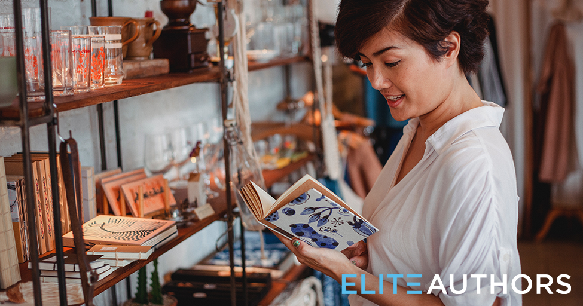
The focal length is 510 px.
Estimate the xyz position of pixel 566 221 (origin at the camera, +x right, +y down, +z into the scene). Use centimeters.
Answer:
(247, 62, 461)

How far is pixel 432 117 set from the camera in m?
1.32

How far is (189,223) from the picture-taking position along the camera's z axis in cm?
163

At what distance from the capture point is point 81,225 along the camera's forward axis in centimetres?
108

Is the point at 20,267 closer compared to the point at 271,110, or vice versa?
the point at 20,267

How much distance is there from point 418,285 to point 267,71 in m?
2.14

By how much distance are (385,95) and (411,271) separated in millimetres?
438

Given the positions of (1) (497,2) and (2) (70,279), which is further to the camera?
(1) (497,2)

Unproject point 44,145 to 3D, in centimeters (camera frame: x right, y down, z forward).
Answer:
(-73, -2, 151)

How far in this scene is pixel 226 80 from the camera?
1.76 m

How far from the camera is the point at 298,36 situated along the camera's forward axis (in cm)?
265

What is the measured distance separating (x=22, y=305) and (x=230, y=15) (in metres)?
1.12

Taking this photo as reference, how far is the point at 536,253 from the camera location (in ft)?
13.7

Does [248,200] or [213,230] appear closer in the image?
[248,200]

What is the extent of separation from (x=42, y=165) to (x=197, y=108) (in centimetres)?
124

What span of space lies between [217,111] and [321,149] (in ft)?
1.93

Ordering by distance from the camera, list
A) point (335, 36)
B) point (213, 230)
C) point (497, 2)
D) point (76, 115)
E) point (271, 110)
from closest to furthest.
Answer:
point (335, 36) → point (76, 115) → point (213, 230) → point (271, 110) → point (497, 2)

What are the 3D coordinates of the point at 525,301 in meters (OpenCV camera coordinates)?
(1.59, 1.01, 3.49)

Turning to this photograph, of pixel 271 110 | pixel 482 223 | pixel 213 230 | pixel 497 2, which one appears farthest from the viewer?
pixel 497 2

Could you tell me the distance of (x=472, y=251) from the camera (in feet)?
3.57

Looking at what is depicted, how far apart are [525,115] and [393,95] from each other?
3517 millimetres

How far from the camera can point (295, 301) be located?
7.46ft

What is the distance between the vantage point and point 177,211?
1.67m
